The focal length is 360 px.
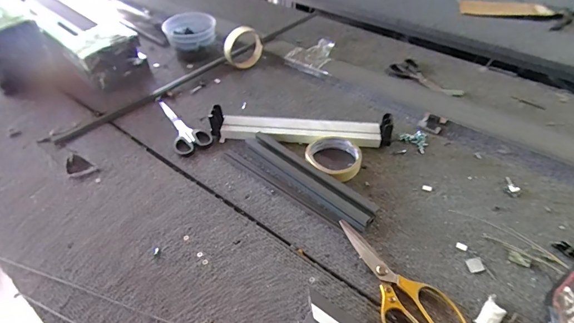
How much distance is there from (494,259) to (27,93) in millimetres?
928

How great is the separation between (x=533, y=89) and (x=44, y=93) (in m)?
1.024

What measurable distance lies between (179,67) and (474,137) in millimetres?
653

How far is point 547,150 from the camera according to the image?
0.637 metres

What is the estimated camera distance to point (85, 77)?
76.9 cm

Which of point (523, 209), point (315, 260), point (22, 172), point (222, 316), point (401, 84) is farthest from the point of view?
point (401, 84)

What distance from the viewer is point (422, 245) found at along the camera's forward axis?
48.8 cm

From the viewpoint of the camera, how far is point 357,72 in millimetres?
797

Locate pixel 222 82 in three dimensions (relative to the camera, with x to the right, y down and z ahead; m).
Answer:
(-0.144, -0.176, 0.806)

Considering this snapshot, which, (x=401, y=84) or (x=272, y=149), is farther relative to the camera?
(x=401, y=84)

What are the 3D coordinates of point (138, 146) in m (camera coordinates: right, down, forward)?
(-0.268, -0.027, 0.656)

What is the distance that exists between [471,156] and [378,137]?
158 millimetres

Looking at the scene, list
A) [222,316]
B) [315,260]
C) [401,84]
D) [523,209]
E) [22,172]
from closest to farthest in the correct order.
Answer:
[222,316]
[315,260]
[523,209]
[22,172]
[401,84]

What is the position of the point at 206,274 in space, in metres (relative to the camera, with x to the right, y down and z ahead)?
(-0.104, 0.146, 0.469)

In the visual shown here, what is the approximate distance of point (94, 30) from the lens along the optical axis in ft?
2.628

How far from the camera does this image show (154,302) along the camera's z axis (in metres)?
0.446

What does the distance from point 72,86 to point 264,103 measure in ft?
1.321

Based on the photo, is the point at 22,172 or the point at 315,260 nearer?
the point at 315,260

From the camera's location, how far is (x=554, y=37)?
125.5 cm

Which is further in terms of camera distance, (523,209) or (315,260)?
(523,209)

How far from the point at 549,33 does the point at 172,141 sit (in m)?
1.345

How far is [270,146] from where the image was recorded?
621mm

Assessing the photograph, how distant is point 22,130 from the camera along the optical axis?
2.323ft
